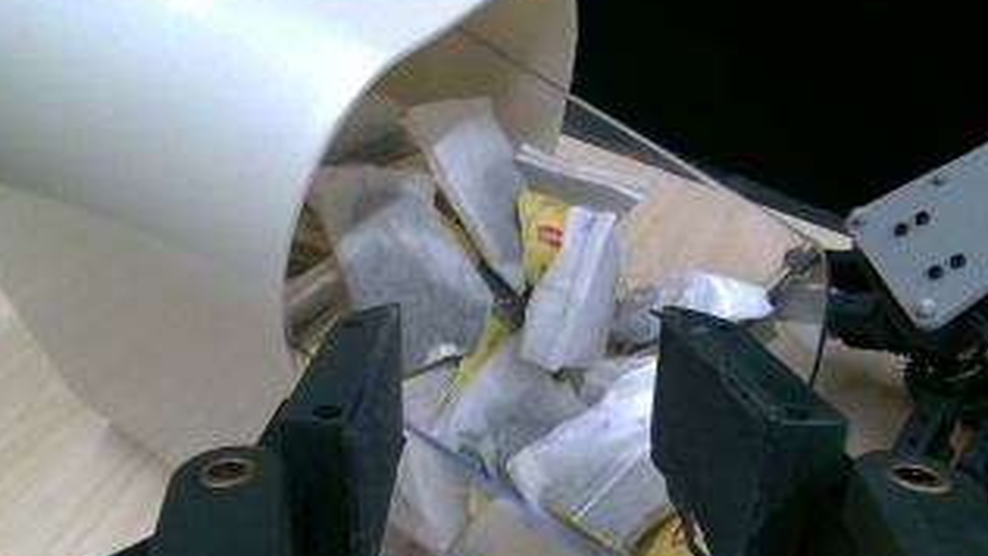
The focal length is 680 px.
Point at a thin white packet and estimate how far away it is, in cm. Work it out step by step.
Pixel: (570, 307)
Edge pixels: (560, 365), (586, 211)
Size in the image = sqrt((586 - 560)^2 + (365 - 211)^2) = 156 px
True size ≈ 3.9 cm
Distance = focal length * true size / size in the image = 680 * 3.9 / 156 = 17.0 cm
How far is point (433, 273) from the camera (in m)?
0.180
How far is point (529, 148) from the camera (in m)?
0.208
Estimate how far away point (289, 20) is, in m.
0.133
